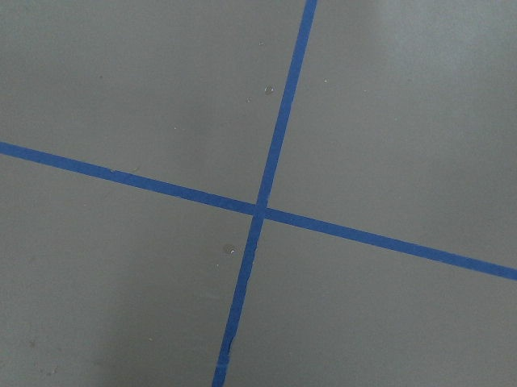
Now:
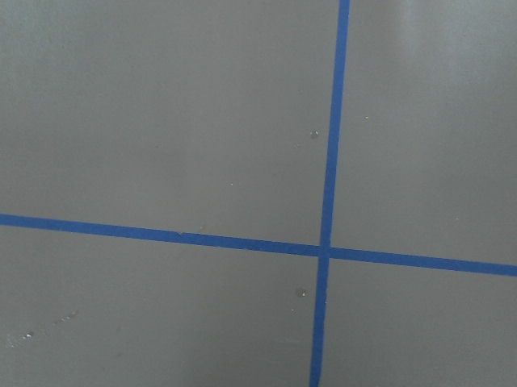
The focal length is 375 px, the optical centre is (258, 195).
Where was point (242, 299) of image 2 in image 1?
[168, 247]
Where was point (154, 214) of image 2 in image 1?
[88, 147]
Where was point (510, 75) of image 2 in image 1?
[479, 61]
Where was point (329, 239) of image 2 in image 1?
[266, 199]
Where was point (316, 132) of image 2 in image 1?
[271, 87]
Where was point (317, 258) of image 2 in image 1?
[251, 216]
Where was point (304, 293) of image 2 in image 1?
[232, 250]
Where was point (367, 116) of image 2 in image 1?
[326, 79]
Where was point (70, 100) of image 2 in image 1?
[16, 13]
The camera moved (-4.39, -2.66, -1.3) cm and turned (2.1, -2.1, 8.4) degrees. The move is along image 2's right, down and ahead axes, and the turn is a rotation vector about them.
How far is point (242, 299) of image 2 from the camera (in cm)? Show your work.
Same point in image 1: (168, 247)
Lens distortion: small
Corrected for the turn = (168, 247) rotated by (-2.1, 2.1, -8.4) degrees = (191, 272)
Disparity in x = 191 − 242 = -51 px
Pixels from centre = 191 − 258 = -67 px
Depth = (focal length × move right − pixels from centre × move ahead) ÷ disparity = (375 × (-4.39) − (-67) × (-1.3)) ÷ (-51) = (-1646.25 − 87.1) ÷ (-51) = -1733.35 ÷ (-51) = 34.0 cm
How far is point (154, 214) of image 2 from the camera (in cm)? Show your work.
Same point in image 1: (88, 147)
Lens distortion: small
Corrected for the turn = (88, 147) rotated by (-2.1, 2.1, -8.4) degrees = (101, 185)
Disparity in x = 101 − 154 = -53 px
Pixels from centre = 101 − 258 = -157 px
Depth = (focal length × move right − pixels from centre × move ahead) ÷ disparity = (375 × (-4.39) − (-157) × (-1.3)) ÷ (-53) = (-1646.25 − 204.1) ÷ (-53) = -1850.35 ÷ (-53) = 34.9 cm
